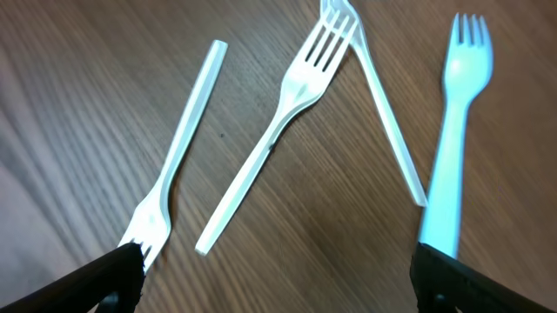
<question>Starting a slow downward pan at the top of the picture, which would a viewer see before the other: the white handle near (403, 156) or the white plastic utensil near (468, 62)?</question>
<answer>The white plastic utensil.</answer>
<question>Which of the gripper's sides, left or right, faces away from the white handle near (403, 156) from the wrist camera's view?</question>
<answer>Left.</answer>
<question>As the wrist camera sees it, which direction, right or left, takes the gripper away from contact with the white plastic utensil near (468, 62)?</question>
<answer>Left.</answer>
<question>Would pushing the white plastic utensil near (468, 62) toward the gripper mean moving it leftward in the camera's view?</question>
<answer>Yes.</answer>
